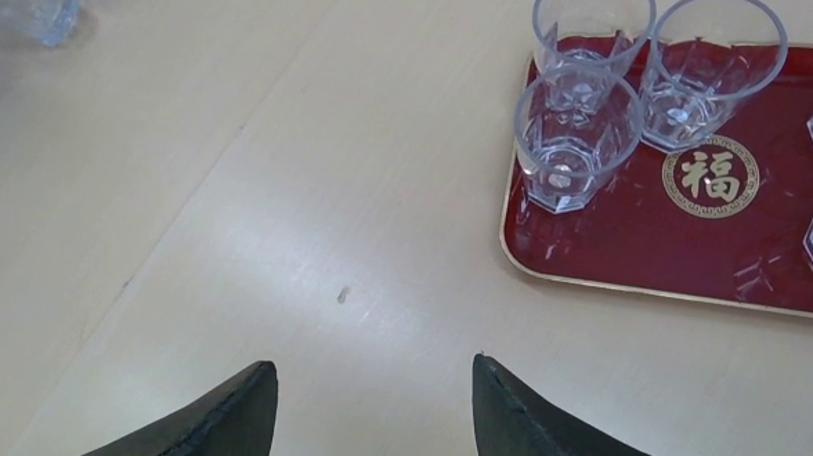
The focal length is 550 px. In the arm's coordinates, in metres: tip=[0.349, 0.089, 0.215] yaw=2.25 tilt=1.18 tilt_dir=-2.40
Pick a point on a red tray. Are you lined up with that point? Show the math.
Red tray: pixel (613, 256)
Spot straight below the gripper: (433, 424)
Offset right in the image ≈ 0.112 m
Offset up in the image ≈ 0.094 m
Image right, in the arm's axes = (cos(yaw), sin(yaw)) = (cos(2.25), sin(2.25)) = (-0.628, 0.778)
Image up, in the arm's axes = (-sin(yaw), cos(yaw)) = (-0.778, -0.628)
Move = offset right × image right + offset up × image up = 0.112 × (-0.628, 0.778) + 0.094 × (-0.778, -0.628) = (-0.143, 0.028) m
New position = tip + move = (0.349, 0.089) + (-0.143, 0.028) = (0.206, 0.117) m
Distance to move = √((-0.143)² + 0.028²) = 0.146 m
Lined up (within 0.02 m)? 0.146 ≥ 0.02, so no
